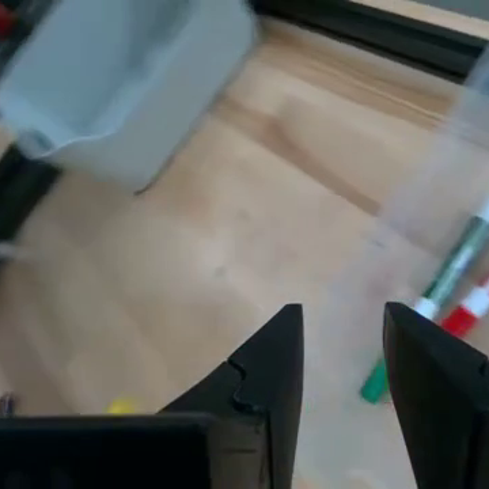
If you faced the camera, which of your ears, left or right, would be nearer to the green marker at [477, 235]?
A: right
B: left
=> B
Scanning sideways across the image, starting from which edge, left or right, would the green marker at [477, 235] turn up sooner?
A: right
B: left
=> A
